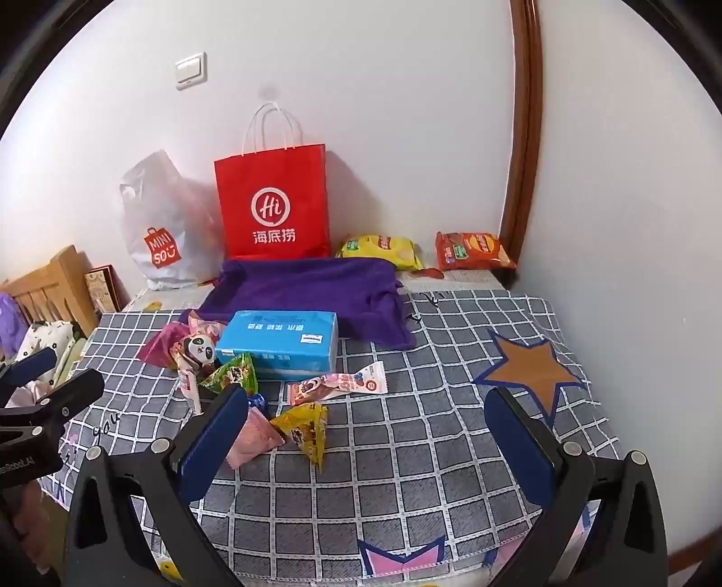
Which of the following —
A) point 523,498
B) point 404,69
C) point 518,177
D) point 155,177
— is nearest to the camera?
point 523,498

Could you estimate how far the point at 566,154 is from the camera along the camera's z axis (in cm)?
40.6

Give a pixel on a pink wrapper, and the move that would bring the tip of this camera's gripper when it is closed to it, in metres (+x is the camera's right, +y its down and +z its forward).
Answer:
(253, 440), offset (-0.118, 0.101, 0.117)

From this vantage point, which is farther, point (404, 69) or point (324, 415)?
point (404, 69)

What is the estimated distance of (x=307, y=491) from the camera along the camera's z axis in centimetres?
23.0

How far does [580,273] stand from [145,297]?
979mm

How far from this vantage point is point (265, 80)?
16.92 inches

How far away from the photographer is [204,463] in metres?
0.067

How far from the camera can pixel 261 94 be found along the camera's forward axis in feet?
1.477

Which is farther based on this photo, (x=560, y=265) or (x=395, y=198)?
(x=395, y=198)

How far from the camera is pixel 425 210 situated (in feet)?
2.151

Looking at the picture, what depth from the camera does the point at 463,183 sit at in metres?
0.614

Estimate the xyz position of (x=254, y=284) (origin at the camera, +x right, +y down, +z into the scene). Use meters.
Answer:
(-0.237, -0.049, 0.551)

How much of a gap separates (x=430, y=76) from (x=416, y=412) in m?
0.661

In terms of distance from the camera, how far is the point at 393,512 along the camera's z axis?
8.43 inches

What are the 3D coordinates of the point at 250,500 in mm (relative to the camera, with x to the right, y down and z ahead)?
(-117, 194, 212)

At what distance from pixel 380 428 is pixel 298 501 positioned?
124 millimetres

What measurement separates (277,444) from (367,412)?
0.112 m
